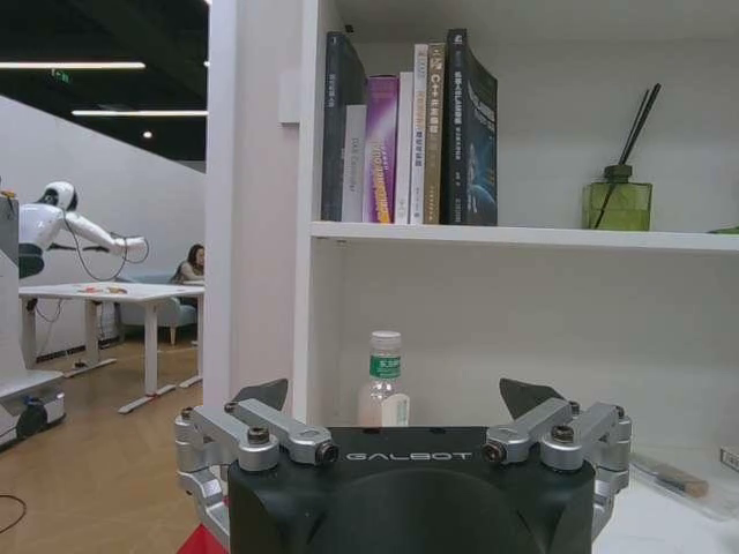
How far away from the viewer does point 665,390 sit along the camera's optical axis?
755 mm

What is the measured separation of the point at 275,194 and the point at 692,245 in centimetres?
63.8

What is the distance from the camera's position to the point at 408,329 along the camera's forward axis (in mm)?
802

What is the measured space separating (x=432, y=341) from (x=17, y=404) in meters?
2.61

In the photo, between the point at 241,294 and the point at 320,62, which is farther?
the point at 241,294

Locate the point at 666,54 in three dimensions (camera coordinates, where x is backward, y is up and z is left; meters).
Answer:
(-0.725, 0.368, -0.475)

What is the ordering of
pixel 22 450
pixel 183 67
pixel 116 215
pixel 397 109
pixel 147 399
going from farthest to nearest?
1. pixel 183 67
2. pixel 116 215
3. pixel 147 399
4. pixel 22 450
5. pixel 397 109

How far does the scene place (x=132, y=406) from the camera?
2961mm

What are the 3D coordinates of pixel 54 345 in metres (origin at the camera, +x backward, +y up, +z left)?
(-4.150, -0.572, 2.910)

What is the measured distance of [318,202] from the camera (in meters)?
0.60

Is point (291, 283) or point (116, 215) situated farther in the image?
point (116, 215)

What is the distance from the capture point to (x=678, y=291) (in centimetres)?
74.4

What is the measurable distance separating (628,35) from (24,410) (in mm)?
3053

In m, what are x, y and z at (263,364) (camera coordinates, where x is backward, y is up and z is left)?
(-0.850, -0.151, 0.201)

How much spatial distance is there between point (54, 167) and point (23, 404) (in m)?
2.62

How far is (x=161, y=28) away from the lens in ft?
17.93

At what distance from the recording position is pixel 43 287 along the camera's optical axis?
3.20 metres

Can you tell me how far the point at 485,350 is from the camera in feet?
2.58

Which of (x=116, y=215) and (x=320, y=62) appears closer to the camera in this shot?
(x=320, y=62)

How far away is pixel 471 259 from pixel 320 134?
1.116ft

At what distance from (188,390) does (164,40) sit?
453.2 centimetres

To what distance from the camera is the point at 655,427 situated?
0.76 metres

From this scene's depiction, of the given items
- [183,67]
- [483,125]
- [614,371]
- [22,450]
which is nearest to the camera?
[483,125]
